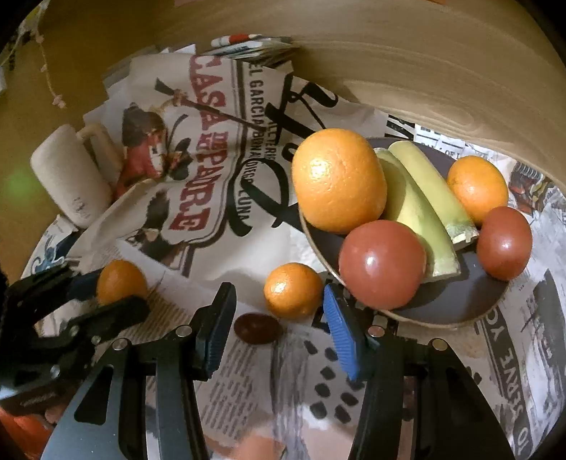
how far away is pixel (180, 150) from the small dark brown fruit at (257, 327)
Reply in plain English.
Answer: The small dark brown fruit at (257, 327) and pixel (180, 150) are 0.228 m apart.
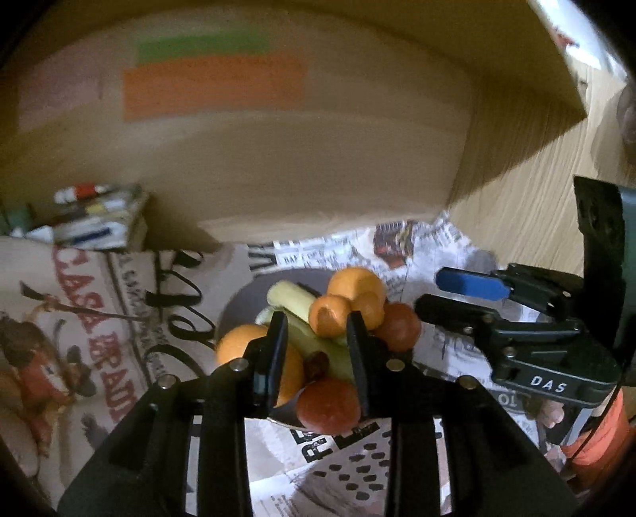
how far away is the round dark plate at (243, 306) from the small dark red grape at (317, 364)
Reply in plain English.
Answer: The small dark red grape at (317, 364) and the round dark plate at (243, 306) are 0.115 m apart.
